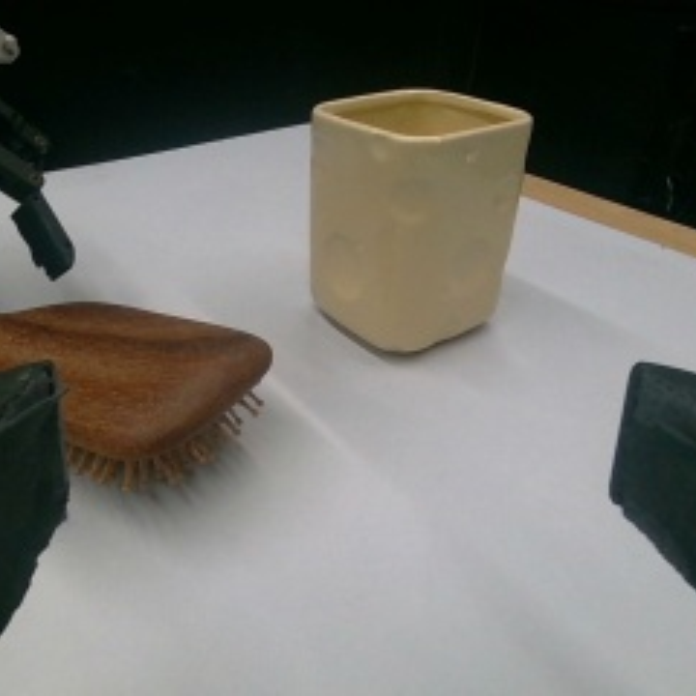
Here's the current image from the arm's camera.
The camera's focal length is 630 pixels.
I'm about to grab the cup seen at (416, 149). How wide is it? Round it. 10 centimeters.
